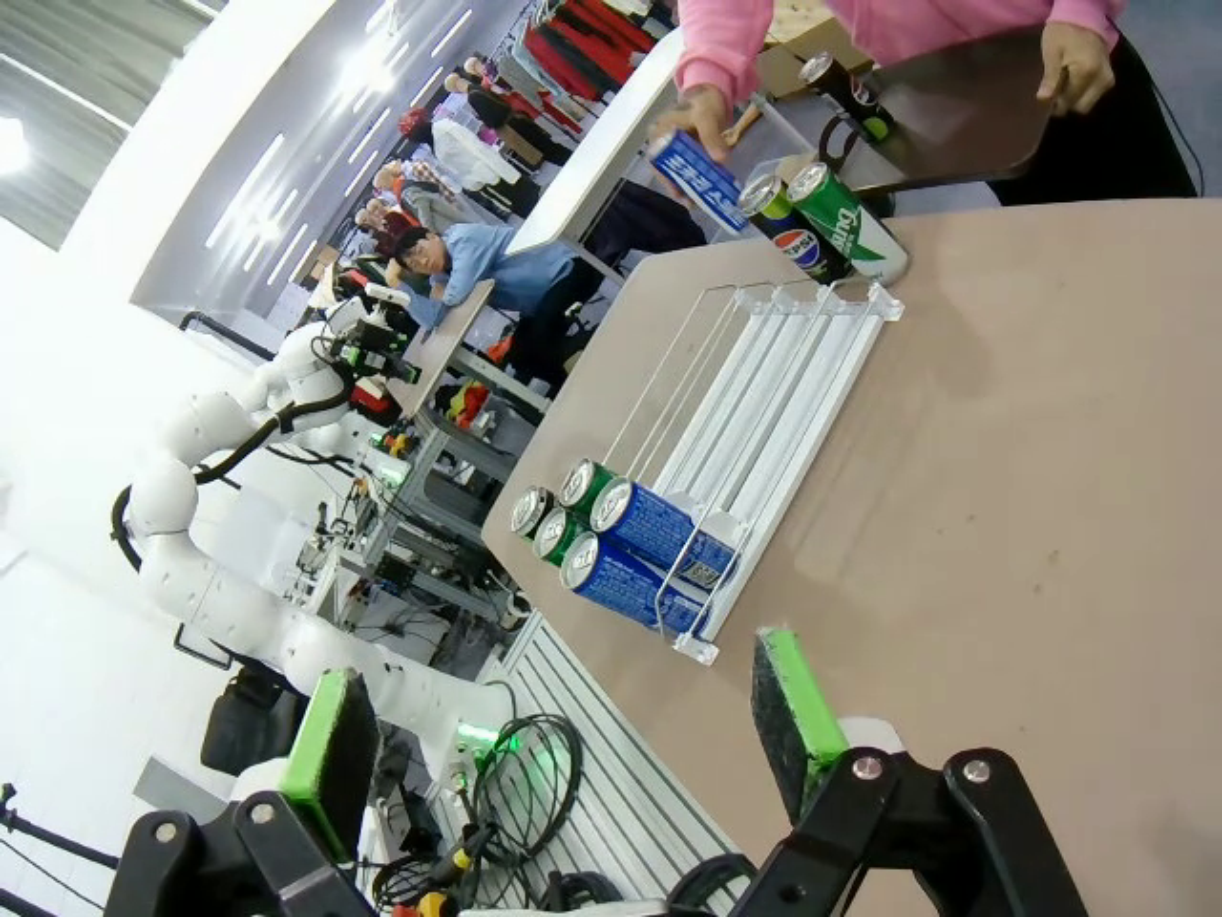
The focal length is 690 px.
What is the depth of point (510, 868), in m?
0.89
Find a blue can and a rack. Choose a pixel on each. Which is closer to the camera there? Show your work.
Blue can: at (631, 514), depth ~ 55.8 cm
Rack: at (736, 438), depth ~ 72.0 cm
Compare the depths: 55.8 < 72.0
Answer: blue can
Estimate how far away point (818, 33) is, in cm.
256.1
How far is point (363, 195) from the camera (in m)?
5.15
